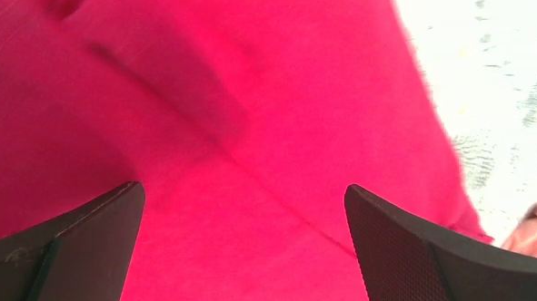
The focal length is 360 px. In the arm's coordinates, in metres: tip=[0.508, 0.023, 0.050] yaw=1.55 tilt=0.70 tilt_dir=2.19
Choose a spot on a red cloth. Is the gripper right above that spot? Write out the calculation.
Red cloth: at (226, 66)
Spot straight below the gripper: (206, 159)
Gap right in the picture ~ 0.012 m
Gap up in the picture ~ 0.044 m
Picture right, in the arm's axes = (cos(yaw), sin(yaw)) = (cos(1.55), sin(1.55)) = (0.021, 1.000)
Picture up, in the arm's axes = (-sin(yaw), cos(yaw)) = (-1.000, 0.021)
Move = gap right * picture right + gap up * picture up = 0.012 * (0.021, 1.000) + 0.044 * (-1.000, 0.021) = (-0.044, 0.013) m
Goal = tip + move = (0.508, 0.023) + (-0.044, 0.013) = (0.464, 0.036) m
Length of the move = sqrt((-0.044)**2 + 0.013**2) = 0.046 m
Lined up (within 0.02 m)? 0.046 >= 0.02, so no
